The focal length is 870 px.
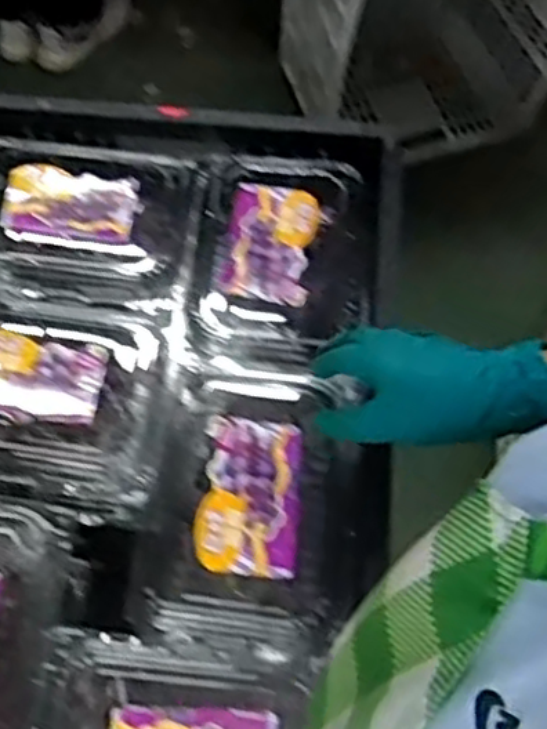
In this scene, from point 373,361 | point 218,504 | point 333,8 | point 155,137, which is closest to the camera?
point 373,361

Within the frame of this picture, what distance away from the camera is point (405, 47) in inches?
87.21

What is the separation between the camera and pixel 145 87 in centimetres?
208.9

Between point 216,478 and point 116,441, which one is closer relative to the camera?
point 216,478

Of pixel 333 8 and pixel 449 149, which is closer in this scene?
pixel 333 8

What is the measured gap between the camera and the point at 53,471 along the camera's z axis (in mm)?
671

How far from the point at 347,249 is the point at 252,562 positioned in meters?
0.278

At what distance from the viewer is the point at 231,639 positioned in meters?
0.618

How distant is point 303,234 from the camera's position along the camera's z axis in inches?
28.63

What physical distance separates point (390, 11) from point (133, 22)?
24.93 inches

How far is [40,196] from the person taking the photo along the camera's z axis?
716 millimetres

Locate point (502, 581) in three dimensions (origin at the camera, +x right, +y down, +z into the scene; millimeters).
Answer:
(72, 69, 294)

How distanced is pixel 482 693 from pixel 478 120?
1917mm

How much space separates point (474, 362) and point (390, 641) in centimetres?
20.9

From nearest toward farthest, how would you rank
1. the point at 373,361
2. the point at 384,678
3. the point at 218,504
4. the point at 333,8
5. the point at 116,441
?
1. the point at 384,678
2. the point at 373,361
3. the point at 218,504
4. the point at 116,441
5. the point at 333,8

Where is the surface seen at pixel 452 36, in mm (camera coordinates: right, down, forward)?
(431, -795, 2104)

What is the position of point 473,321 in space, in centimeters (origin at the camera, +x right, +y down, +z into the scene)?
(39.5, -9.0, 178.5)

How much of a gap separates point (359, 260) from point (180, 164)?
18.7 centimetres

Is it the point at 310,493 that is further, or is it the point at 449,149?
the point at 449,149

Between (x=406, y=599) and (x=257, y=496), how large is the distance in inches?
11.68

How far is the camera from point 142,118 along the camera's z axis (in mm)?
760

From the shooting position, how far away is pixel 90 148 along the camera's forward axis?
776 mm

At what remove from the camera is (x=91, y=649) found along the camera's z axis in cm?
60.4
